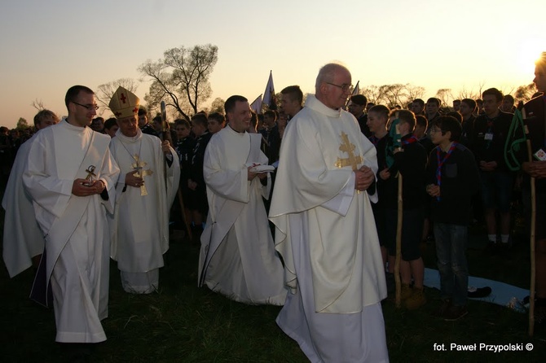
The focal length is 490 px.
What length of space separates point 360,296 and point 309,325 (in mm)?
589

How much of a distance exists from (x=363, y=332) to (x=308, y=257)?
833mm

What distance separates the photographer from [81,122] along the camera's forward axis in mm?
5164

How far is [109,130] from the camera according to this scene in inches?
384

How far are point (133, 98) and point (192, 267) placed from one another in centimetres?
296

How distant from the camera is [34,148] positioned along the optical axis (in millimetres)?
4895

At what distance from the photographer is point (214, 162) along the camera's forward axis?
6.40 m

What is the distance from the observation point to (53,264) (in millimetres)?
4688

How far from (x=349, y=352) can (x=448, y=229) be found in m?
1.91

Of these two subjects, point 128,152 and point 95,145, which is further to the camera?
point 128,152

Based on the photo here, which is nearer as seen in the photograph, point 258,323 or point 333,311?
point 333,311

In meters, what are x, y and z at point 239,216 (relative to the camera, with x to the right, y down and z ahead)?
(-0.43, 0.45, 6.43)

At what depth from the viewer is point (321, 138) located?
4555mm

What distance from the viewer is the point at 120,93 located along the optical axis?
6.57 meters

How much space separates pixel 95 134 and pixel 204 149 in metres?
3.98

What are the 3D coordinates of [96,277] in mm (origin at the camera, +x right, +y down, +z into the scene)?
(-1785, 977, 4988)

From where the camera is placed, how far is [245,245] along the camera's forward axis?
6.38 metres

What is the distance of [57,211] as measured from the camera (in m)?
4.80

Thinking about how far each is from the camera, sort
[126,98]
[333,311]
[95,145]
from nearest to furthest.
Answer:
[333,311] → [95,145] → [126,98]

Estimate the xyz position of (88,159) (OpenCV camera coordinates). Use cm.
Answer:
(-194, -24, 518)

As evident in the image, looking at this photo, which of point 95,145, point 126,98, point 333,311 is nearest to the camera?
point 333,311

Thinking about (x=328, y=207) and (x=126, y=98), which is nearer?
(x=328, y=207)

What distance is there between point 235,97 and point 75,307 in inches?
125
